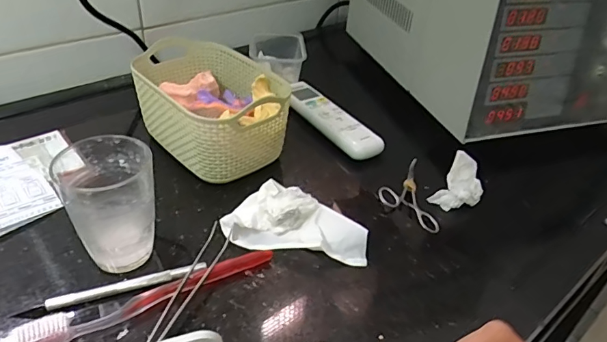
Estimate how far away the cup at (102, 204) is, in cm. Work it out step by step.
Edges: (109, 134), (109, 273)
Physical size across the view ≈ 10.8 cm
Apparent size = 273 - 134 = 139 px
Focal length ≈ 460 px
Distance = focal length * physical size / apparent size = 460 * 10.8 / 139 = 35.7 cm
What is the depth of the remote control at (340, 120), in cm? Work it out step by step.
Edges: (290, 85), (381, 153)
Physical size across the view ≈ 14.6 cm
Apparent size = sqrt((381 - 290)^2 + (153 - 85)^2) = 114 px
Distance = focal length * physical size / apparent size = 460 * 14.6 / 114 = 58.9 cm
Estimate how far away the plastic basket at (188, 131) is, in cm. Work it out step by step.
Edges: (135, 90), (291, 90)
Physical size across the view ≈ 17.1 cm
Apparent size = 291 - 135 = 156 px
Distance = focal length * physical size / apparent size = 460 * 17.1 / 156 = 50.4 cm
